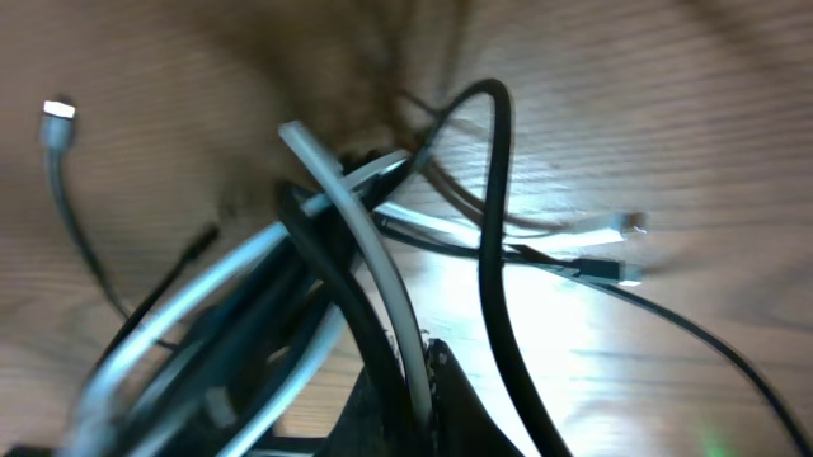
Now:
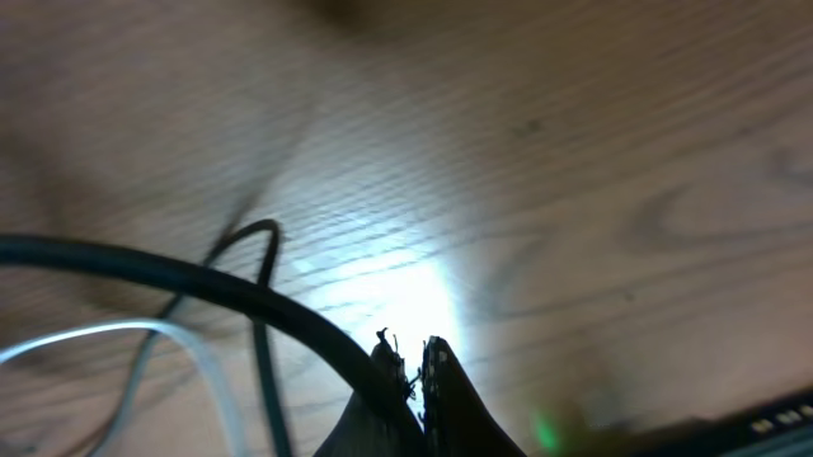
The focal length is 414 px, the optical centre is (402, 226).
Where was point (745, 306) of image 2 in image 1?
out of view
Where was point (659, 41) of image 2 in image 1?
out of view
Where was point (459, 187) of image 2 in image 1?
[800, 150]
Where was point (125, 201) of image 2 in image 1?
[405, 86]
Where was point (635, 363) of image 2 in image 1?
out of view
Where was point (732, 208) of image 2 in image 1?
out of view
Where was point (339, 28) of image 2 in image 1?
out of view
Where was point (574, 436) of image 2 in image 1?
out of view
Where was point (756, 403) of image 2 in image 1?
out of view
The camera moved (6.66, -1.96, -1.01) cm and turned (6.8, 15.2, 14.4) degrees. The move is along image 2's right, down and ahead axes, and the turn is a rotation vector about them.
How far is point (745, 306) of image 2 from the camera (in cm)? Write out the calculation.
In image 1: out of view, so can't triangulate
Depth by eye: about 25.1 cm
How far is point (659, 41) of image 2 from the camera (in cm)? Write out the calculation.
In image 1: out of view, so can't triangulate
Depth by eye: about 18.2 cm
